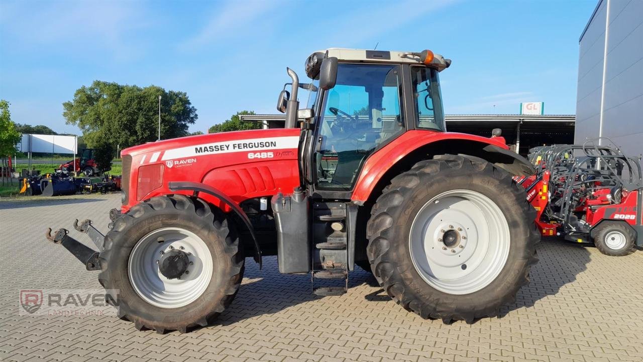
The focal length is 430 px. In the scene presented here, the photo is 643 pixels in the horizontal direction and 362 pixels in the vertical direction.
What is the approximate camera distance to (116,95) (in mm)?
47781

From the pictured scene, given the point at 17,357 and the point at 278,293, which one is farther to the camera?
the point at 278,293

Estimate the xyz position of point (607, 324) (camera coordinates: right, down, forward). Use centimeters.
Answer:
(264, 133, 396)

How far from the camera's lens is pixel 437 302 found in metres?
3.80

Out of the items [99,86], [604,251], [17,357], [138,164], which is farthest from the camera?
[99,86]

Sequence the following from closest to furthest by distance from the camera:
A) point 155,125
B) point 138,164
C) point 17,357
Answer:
point 17,357, point 138,164, point 155,125

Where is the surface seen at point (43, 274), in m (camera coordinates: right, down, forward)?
(-3.62, 1.22, 5.57)

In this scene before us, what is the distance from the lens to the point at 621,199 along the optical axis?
7469mm

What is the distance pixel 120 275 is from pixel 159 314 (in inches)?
18.3

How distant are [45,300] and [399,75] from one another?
14.2 feet

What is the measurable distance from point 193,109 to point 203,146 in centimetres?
6210

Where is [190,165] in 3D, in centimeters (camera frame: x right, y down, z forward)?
(-127, -15, 416)

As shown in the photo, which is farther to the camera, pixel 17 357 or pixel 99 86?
pixel 99 86

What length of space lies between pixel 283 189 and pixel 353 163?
75 cm

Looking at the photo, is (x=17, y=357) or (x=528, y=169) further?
(x=528, y=169)

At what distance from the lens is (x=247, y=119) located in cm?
1895

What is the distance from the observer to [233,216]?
4.08 m

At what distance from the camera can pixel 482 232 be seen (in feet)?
13.6

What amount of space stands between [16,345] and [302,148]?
290 cm

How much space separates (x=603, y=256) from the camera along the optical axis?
23.3 feet

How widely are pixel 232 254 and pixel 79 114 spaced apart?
60.4 meters

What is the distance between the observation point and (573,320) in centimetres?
404

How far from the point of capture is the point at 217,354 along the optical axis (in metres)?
3.28
